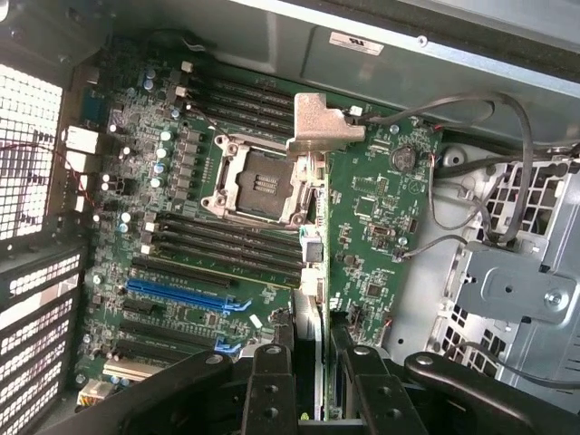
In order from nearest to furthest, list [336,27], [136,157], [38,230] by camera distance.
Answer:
[336,27], [38,230], [136,157]

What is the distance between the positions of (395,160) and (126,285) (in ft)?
0.873

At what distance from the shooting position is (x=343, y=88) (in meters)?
0.297

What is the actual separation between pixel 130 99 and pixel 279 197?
0.154m

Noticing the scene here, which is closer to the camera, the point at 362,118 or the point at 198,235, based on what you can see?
the point at 362,118

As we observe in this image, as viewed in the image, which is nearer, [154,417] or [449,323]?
[154,417]

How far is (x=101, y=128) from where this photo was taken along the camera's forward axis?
11.98 inches

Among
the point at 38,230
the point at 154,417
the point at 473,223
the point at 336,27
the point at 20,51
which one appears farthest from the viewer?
the point at 473,223

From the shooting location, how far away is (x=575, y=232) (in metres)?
0.251

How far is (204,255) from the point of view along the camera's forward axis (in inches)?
12.59

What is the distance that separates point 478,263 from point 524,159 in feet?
0.251

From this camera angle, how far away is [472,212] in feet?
1.111

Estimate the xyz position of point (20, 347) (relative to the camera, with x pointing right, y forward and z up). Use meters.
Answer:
(-0.194, 0.255, -0.091)

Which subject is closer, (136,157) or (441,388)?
(441,388)

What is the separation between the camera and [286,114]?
308 mm

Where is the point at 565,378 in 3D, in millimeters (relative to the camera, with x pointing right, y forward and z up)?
(209, 267, -118)

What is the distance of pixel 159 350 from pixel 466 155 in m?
0.343

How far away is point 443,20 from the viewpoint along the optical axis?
16.1 centimetres

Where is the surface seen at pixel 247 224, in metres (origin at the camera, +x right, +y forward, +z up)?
(-0.037, 0.319, -0.002)

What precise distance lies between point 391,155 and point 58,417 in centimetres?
37.4

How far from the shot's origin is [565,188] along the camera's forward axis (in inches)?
9.79

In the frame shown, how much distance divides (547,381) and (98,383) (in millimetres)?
380

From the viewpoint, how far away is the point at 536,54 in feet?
0.546
